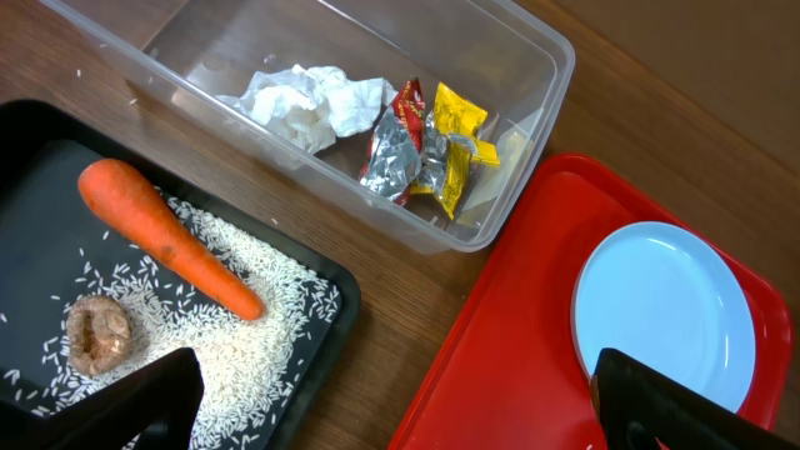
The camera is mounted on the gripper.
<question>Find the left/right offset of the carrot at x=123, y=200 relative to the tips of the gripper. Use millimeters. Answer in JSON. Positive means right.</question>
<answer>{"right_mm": -182}</answer>
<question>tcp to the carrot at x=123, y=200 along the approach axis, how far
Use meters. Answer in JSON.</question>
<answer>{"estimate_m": 0.173}</answer>
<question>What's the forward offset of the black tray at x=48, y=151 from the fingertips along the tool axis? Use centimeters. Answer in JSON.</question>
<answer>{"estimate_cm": 21.5}</answer>
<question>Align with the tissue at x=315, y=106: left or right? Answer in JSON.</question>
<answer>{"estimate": "left"}</answer>
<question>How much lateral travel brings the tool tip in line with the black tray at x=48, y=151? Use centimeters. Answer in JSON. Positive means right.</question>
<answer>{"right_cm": -25.7}</answer>
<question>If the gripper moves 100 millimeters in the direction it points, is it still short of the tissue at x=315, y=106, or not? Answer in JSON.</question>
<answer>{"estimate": true}</answer>
